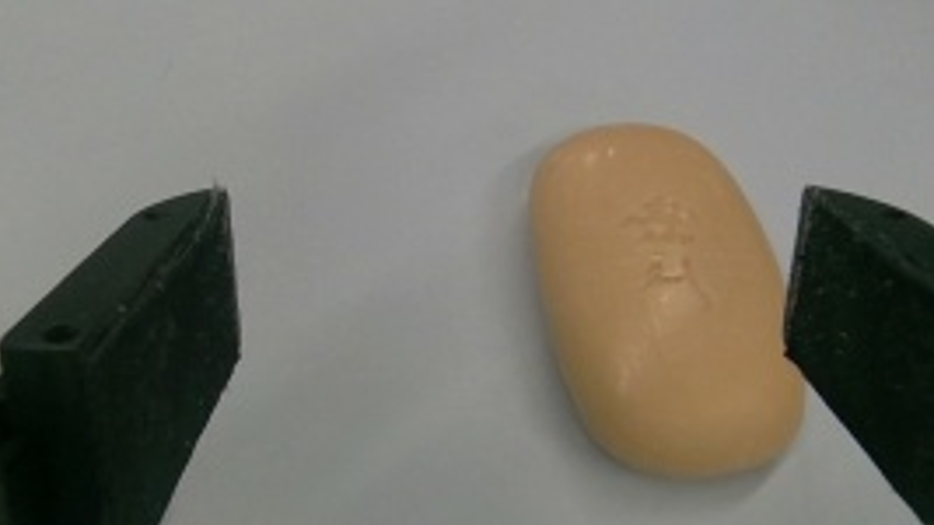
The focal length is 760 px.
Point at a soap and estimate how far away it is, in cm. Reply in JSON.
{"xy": [666, 292], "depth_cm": 16.9}
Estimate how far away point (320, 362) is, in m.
0.185
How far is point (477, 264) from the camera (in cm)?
20.1
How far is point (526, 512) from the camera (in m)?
0.166
